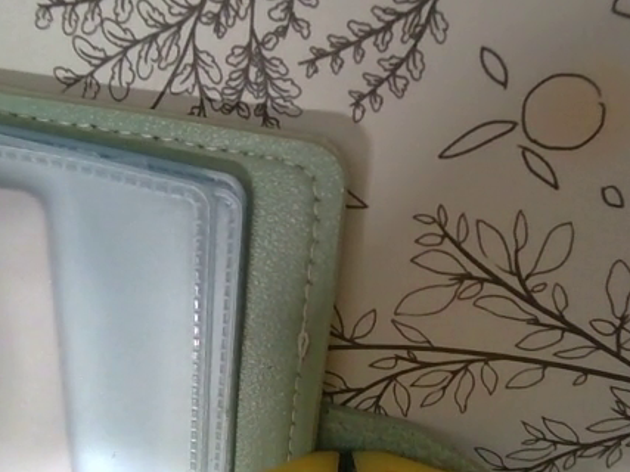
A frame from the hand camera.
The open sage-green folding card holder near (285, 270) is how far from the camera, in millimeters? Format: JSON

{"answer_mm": 78}

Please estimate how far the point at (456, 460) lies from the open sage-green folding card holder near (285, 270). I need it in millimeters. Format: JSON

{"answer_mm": 40}

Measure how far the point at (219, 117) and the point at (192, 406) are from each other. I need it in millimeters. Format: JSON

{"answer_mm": 45}

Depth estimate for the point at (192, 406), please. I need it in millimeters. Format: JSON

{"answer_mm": 90}

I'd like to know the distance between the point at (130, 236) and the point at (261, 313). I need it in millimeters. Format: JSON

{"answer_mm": 21}

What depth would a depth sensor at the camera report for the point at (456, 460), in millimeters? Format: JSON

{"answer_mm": 85}

